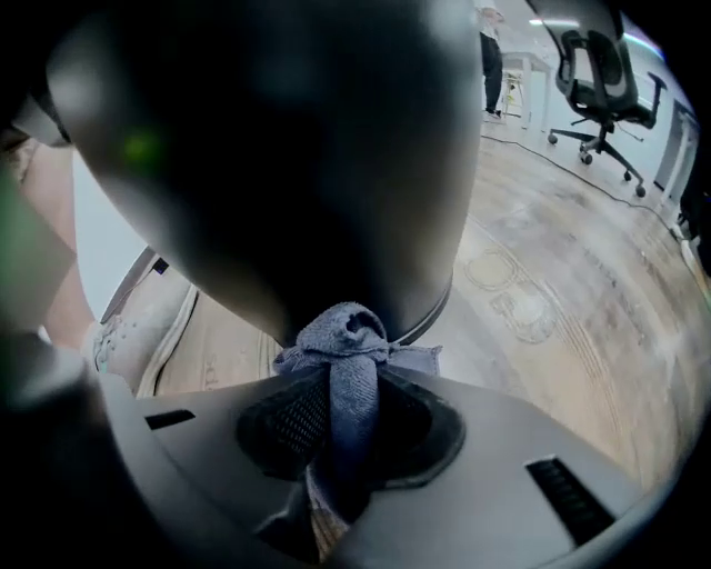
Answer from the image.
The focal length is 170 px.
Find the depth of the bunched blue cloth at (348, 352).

0.088 metres.

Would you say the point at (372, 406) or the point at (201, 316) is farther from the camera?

The point at (201, 316).

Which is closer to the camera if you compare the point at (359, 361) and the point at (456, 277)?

The point at (359, 361).

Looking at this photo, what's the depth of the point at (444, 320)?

0.126 metres.

